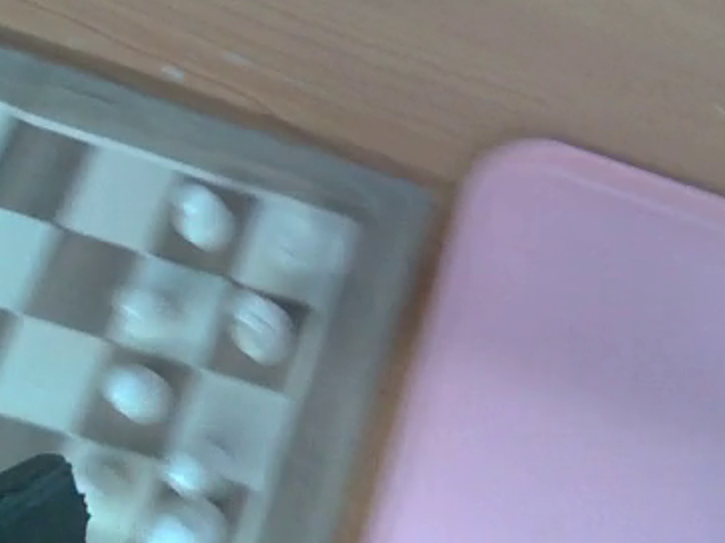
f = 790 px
The pink tray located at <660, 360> lies roughly 9 inches from the fingertips.
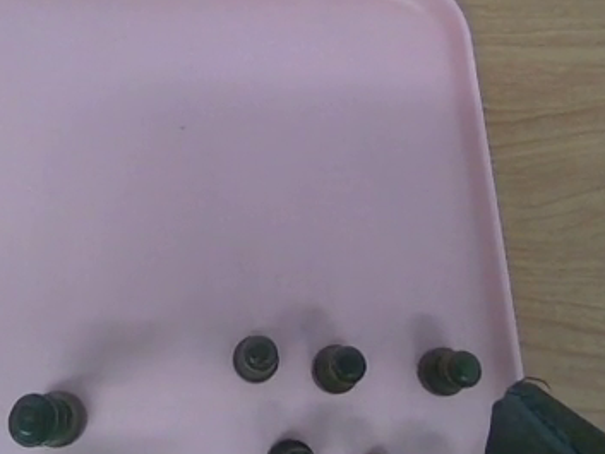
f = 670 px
The dark pawn located at <52, 418> lies roughly 4 inches from the fingertips.
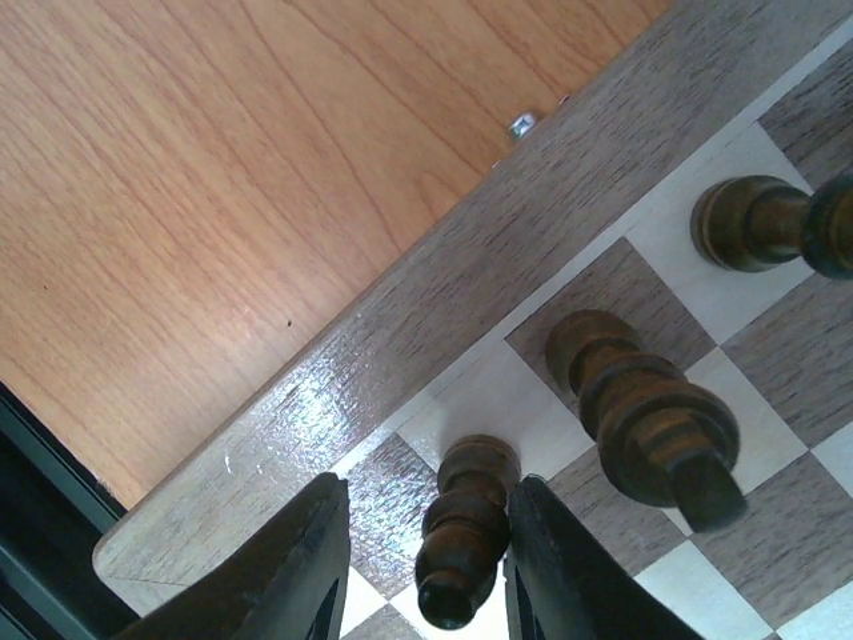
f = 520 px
The pawn located at <753, 223> lies roughly 3 inches from the fingertips.
